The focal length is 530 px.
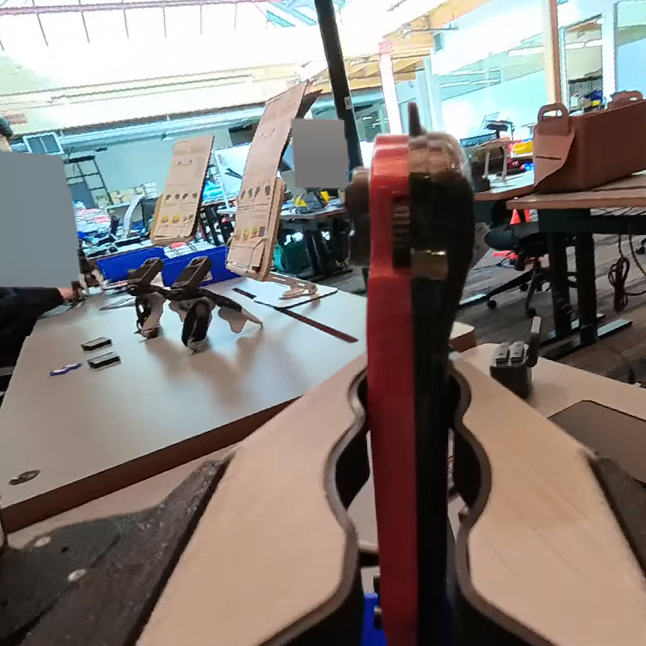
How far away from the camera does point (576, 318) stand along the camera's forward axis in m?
2.758

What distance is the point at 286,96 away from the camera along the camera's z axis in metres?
1.445

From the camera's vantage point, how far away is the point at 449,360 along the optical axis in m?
0.114

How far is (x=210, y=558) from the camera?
0.076 meters

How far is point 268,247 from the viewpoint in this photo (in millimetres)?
1289

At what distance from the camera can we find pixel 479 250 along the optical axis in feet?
12.338

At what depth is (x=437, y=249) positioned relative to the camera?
4.20 inches

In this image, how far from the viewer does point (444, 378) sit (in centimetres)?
11.2

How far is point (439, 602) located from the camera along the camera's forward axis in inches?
4.69
